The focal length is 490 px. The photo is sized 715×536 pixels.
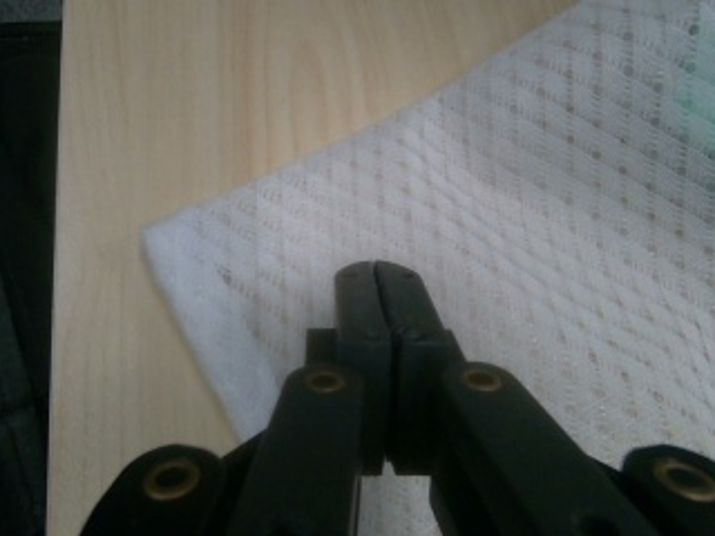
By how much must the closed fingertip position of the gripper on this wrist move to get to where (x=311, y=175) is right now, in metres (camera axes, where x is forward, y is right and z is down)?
(0.013, -0.014, -0.030)

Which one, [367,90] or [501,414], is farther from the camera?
[367,90]

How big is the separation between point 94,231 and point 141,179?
0.68 inches

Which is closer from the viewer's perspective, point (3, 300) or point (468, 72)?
point (468, 72)

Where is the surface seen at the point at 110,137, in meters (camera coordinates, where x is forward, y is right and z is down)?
(0.123, -0.065, -0.034)

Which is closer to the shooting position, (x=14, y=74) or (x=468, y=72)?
(x=468, y=72)

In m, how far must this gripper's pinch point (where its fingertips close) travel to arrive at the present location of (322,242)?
0.021

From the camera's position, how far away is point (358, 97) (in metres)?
0.130

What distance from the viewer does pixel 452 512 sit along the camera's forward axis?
0.068 meters

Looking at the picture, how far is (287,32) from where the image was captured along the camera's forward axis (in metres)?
0.135

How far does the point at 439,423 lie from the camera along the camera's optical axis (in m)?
0.071

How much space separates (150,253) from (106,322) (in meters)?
0.019

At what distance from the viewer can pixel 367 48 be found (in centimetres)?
13.5

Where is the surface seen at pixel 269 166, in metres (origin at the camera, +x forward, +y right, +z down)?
(0.123, -0.023, -0.026)

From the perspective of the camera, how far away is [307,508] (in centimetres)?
4.9

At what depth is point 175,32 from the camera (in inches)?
5.26

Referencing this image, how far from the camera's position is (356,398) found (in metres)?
0.067

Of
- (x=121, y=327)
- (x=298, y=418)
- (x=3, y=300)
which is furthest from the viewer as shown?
(x=3, y=300)

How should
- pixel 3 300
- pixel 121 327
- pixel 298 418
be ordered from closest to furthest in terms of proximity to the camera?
pixel 298 418 → pixel 121 327 → pixel 3 300

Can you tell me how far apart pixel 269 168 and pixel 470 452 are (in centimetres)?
8.7

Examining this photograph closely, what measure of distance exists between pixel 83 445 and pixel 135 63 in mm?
99

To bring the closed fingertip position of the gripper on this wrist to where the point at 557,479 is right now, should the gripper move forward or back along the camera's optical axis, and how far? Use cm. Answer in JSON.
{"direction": "back", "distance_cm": 6.0}

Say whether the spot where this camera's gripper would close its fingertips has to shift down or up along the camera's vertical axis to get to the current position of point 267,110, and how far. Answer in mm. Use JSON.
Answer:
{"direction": "up", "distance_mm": 48}

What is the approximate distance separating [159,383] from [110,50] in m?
0.093

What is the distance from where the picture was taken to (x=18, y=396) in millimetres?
165

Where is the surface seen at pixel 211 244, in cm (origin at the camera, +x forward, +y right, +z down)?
(11.9, -3.7, -0.6)

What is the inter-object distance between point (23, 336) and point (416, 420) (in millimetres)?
164
